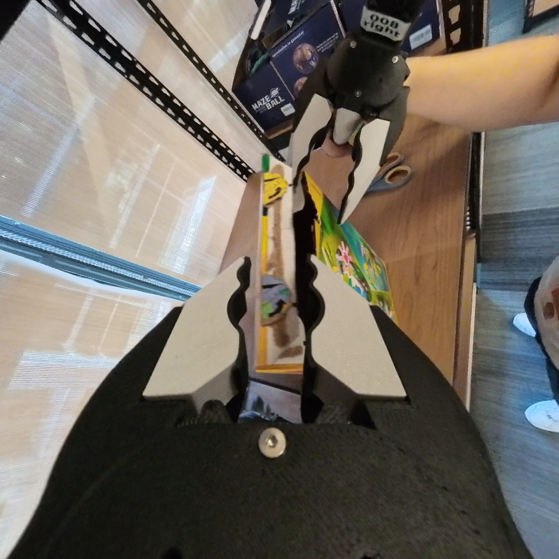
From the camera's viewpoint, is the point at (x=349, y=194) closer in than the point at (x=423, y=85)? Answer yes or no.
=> yes
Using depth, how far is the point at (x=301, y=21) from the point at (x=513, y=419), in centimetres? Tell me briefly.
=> Close to 164.9 centimeters.
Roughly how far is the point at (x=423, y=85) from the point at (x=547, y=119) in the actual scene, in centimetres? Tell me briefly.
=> Looks like 18.8 centimeters.
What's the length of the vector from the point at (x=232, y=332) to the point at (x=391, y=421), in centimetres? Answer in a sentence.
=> My estimate is 5.3 centimeters.
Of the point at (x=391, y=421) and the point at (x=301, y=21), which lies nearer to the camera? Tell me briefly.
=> Should be the point at (x=391, y=421).
